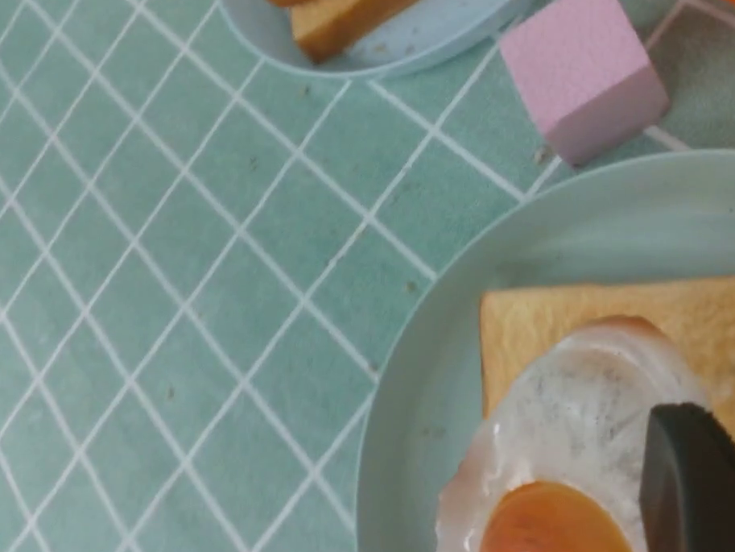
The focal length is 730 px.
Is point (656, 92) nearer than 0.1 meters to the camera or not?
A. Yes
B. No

B. No

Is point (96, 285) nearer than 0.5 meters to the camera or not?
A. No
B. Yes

B. Yes

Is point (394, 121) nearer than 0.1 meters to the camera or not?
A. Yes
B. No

B. No

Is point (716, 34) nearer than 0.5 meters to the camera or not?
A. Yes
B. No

A. Yes

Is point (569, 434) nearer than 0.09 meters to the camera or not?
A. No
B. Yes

A. No

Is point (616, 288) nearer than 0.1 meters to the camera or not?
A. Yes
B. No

B. No

